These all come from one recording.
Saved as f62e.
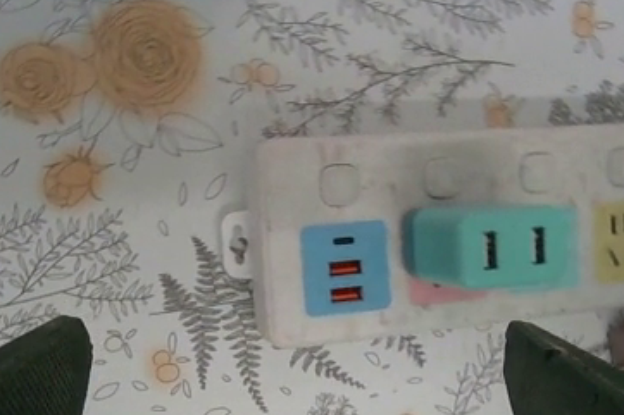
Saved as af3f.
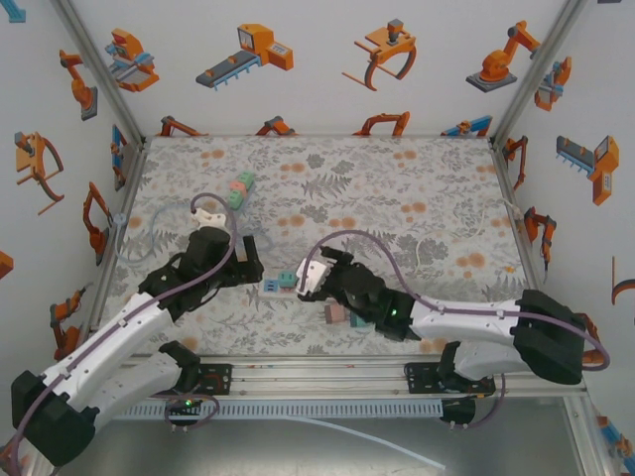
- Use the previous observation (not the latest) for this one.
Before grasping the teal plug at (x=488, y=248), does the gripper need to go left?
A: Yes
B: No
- B
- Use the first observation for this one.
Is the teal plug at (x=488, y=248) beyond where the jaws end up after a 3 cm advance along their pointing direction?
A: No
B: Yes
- B
